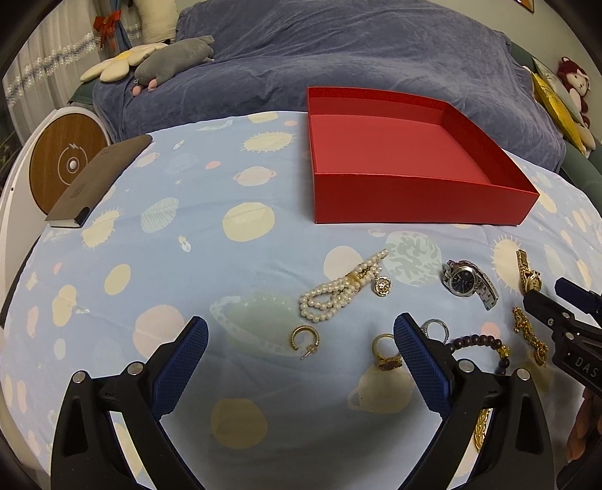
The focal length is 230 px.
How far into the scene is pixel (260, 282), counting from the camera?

roughly 0.158 m

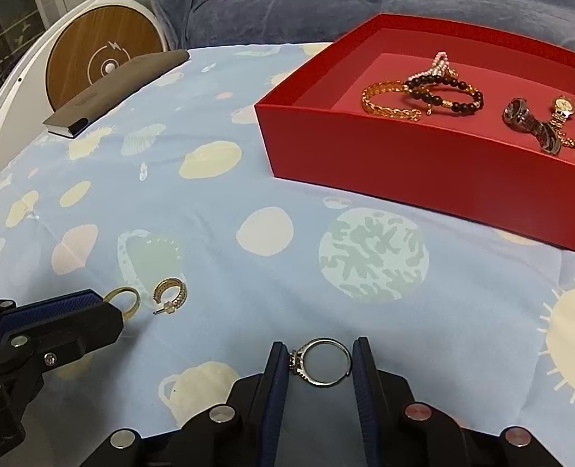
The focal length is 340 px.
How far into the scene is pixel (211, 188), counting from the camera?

roughly 0.206 m

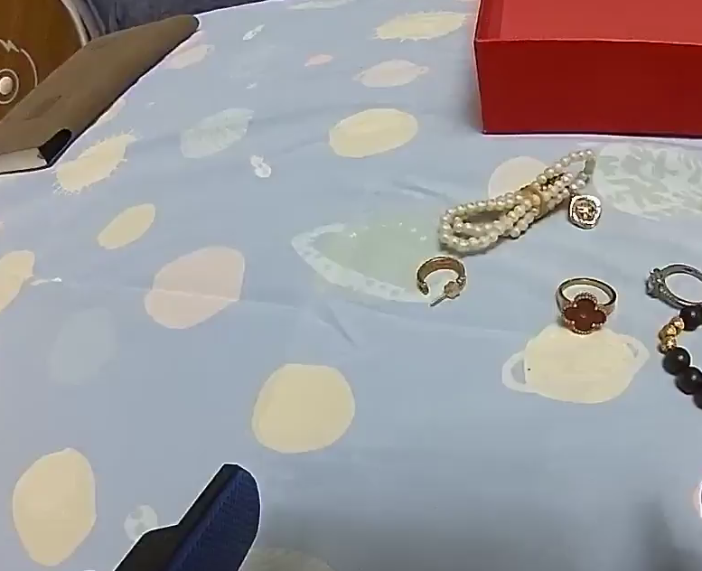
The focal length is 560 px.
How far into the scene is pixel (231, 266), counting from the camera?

roughly 0.233 m

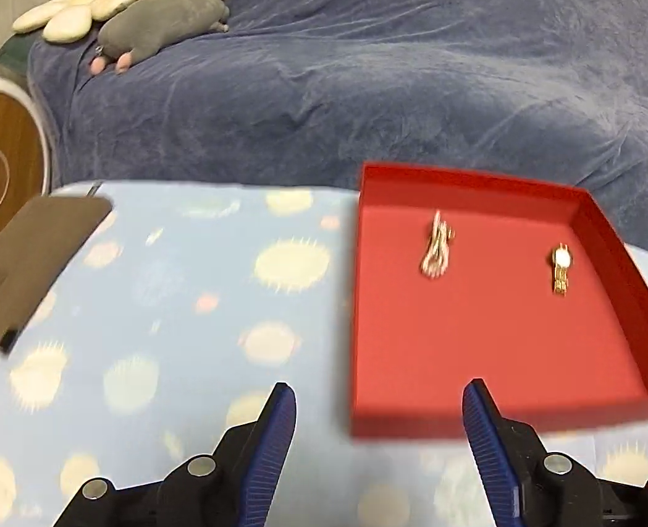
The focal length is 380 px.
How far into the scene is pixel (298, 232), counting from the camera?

roughly 0.348 m

